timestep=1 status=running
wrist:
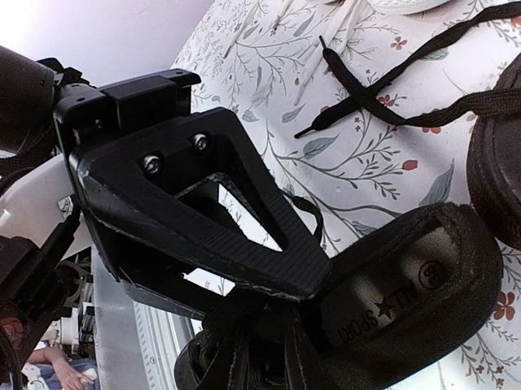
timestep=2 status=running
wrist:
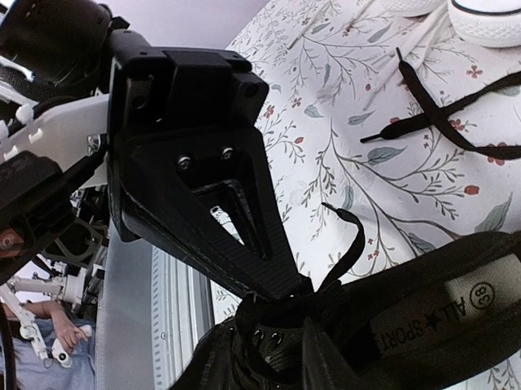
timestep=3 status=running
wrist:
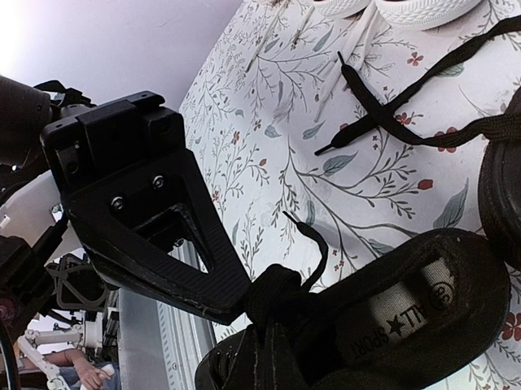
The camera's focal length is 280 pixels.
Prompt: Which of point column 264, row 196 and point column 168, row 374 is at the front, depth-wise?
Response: point column 264, row 196

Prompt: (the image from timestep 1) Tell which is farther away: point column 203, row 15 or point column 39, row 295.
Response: point column 203, row 15

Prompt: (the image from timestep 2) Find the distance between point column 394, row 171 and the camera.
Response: about 17.7 centimetres

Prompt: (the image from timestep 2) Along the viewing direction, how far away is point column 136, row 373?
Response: about 35.6 centimetres

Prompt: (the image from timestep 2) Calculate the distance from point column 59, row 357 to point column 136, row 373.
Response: about 50.8 centimetres

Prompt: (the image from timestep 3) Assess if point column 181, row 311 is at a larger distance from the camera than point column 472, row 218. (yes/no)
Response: yes

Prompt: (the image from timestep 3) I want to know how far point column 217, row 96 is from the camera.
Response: about 44.1 centimetres

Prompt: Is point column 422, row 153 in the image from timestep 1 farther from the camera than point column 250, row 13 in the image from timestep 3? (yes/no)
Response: no

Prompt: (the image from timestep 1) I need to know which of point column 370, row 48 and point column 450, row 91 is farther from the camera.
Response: point column 370, row 48

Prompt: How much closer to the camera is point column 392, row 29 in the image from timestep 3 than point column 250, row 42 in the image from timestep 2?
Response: 29.8 centimetres

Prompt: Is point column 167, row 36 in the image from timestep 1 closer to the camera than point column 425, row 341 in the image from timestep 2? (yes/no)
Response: no

